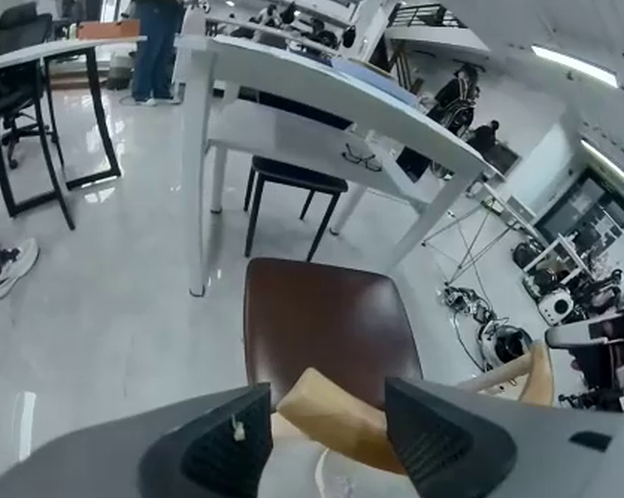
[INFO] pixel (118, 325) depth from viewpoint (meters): 0.61
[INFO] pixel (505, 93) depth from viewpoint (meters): 3.03
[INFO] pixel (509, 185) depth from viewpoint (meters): 3.54
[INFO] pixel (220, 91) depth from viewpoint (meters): 2.50
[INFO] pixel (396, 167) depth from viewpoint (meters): 0.81
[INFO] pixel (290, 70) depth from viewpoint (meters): 0.34
